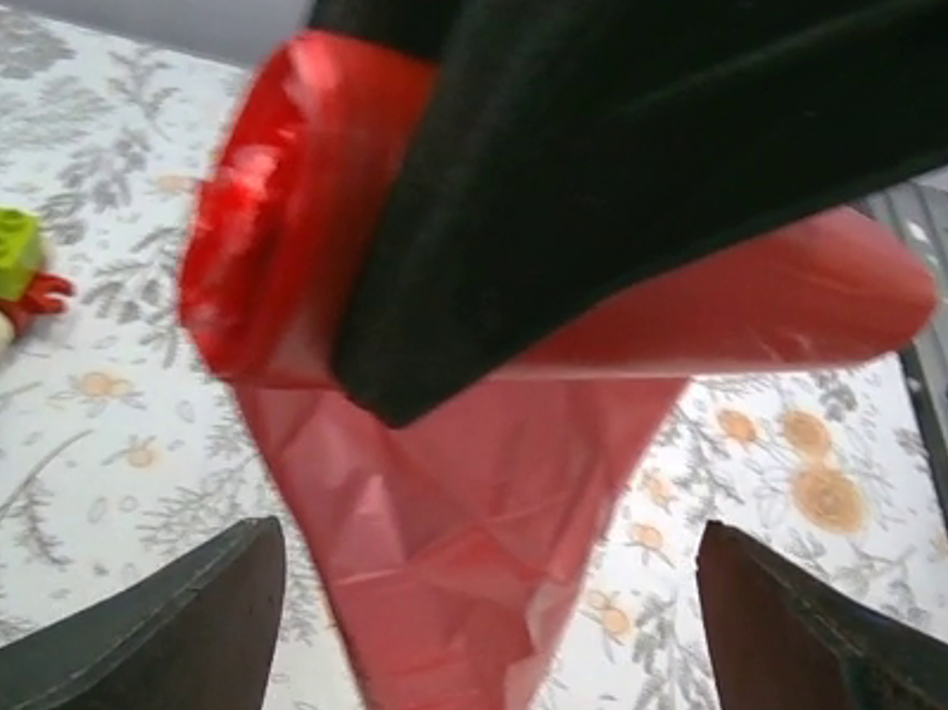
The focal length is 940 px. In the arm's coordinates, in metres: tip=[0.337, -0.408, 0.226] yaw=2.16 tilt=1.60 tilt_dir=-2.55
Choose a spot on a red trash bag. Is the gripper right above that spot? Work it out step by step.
Red trash bag: at (452, 528)
Going straight down, the gripper lands at: (490, 541)
Gap right in the picture ~ -0.007 m
Gap up in the picture ~ -0.001 m
Picture right, in the arm's axes = (cos(yaw), sin(yaw)) = (cos(2.16), sin(2.16)) = (-0.556, 0.831)
Picture up, in the arm's axes = (-sin(yaw), cos(yaw)) = (-0.831, -0.556)
Move = gap right * picture right + gap up * picture up = -0.007 * (-0.556, 0.831) + (-0.001) * (-0.831, -0.556) = (0.005, -0.005) m
New position = tip + move = (0.337, -0.408) + (0.005, -0.005) = (0.342, -0.413) m
Length of the move = sqrt(0.005**2 + (-0.005)**2) = 0.007 m
Lined up (within 0.02 m)? 0.007 < 0.02, so yes
